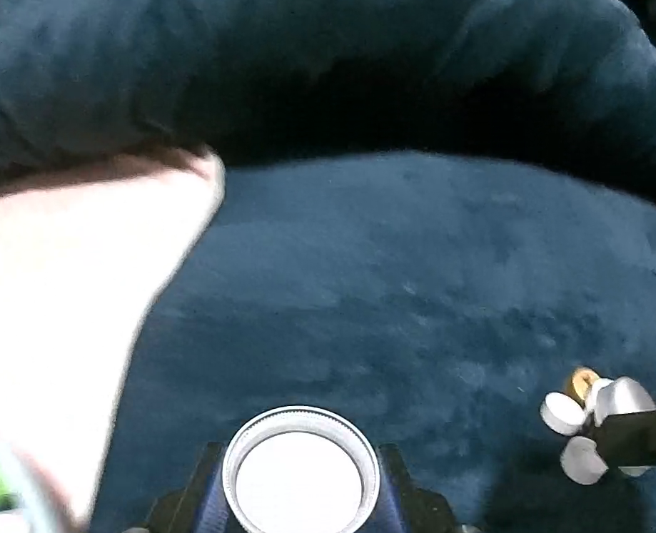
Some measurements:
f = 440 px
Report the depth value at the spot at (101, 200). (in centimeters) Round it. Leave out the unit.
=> 40
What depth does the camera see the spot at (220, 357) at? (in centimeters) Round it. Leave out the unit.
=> 27
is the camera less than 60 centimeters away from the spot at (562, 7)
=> yes
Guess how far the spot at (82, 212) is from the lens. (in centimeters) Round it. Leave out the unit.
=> 38
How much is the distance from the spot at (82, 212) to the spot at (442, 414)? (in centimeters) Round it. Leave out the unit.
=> 37
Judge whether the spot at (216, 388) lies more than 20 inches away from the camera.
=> no
